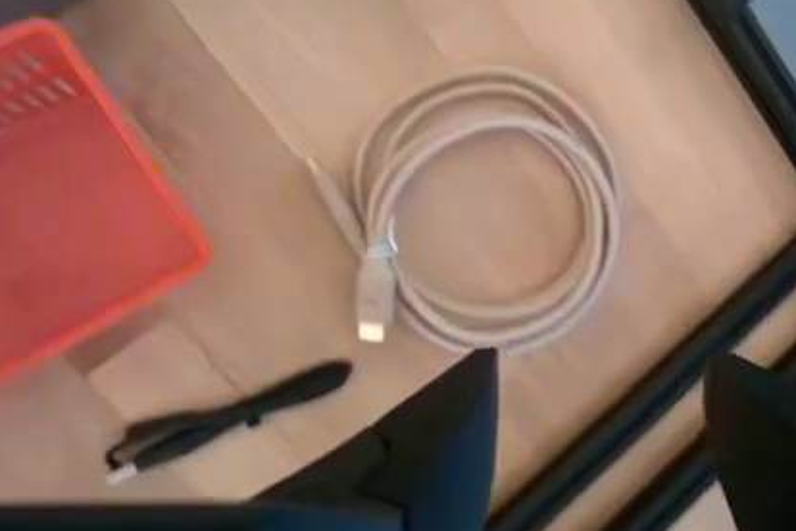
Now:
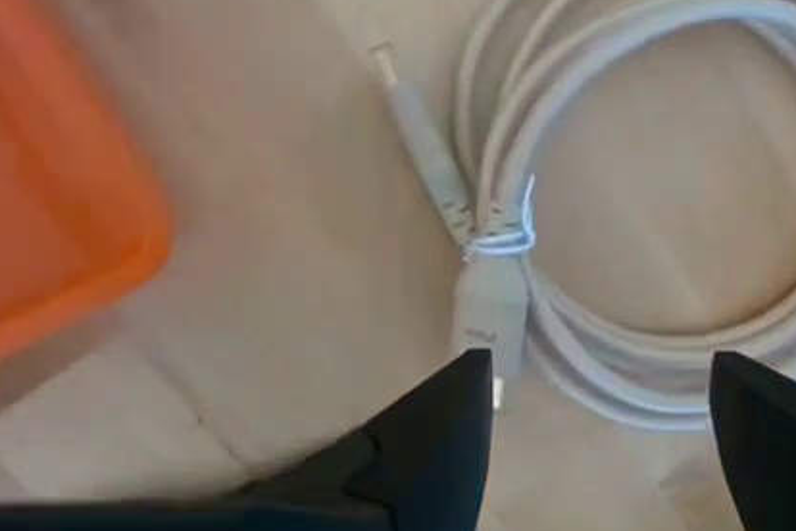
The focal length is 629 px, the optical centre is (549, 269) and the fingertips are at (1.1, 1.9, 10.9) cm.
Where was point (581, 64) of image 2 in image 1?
[421, 152]
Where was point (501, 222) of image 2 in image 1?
[378, 240]
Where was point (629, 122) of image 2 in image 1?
[452, 182]
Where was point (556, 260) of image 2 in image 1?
[412, 260]
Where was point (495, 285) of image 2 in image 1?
[377, 274]
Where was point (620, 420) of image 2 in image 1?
[460, 352]
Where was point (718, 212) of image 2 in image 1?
[510, 231]
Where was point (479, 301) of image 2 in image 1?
[369, 283]
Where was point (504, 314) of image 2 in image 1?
[383, 290]
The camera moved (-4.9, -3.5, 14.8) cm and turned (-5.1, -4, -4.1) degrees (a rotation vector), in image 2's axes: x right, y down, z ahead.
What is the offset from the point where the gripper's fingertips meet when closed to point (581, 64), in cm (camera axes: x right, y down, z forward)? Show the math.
Same point in image 1: (421, 152)
Lens distortion: small
Without the rotation = (421, 152) rotated by (5.1, 4, 4.1) degrees = (475, 87)
Parallax in x = 475 − 581 = -106 px
Pixels from centre = 475 − 549 = -74 px
Depth = (focal length × move right − pixels from centre × move ahead) ÷ parallax = (629 × (-4.9) − (-74) × 14.8) ÷ (-106) = (-3082.1 − (-1095.2)) ÷ (-106) = -1986.9 ÷ (-106) = 18.7 cm
Right of the camera = (x − centre x) × depth ÷ focal length = (581 − 549) × 18.7 ÷ 629 = 1.0 cm
Down from the camera = (y − centre y) × depth ÷ focal length = (64 − 269) × 18.7 ÷ 629 = -6.1 cm
From the fingertips = (right, down, depth) − fingertips = (1.0, -6.1, 18.7) − (1.1, 1.9, 10.9) = (-0.1, -8.0, 7.8) cm
Would the fingertips close on that exact spot? no
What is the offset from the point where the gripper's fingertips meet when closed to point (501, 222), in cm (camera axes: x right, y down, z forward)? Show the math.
Same point in image 1: (378, 240)
Lens distortion: small
Without the rotation = (378, 240) rotated by (5.1, 4, 4.1) degrees = (428, 174)
Parallax in x = 428 − 501 = -73 px
Pixels from centre = 428 − 549 = -121 px
Depth = (focal length × move right − pixels from centre × move ahead) ÷ parallax = (629 × (-4.9) − (-121) × 14.8) ÷ (-73) = (-3082.1 − (-1790.8)) ÷ (-73) = -1291.3 ÷ (-73) = 17.7 cm
Right of the camera = (x − centre x) × depth ÷ focal length = (501 − 549) × 17.7 ÷ 629 = -1.4 cm
Down from the camera = (y − centre y) × depth ÷ focal length = (222 − 269) × 17.7 ÷ 629 = -1.3 cm
From the fingertips = (right, down, depth) − fingertips = (-1.4, -1.3, 17.7) − (1.1, 1.9, 10.9) = (-2.5, -3.2, 6.8) cm
Would the fingertips close on that exact spot? no
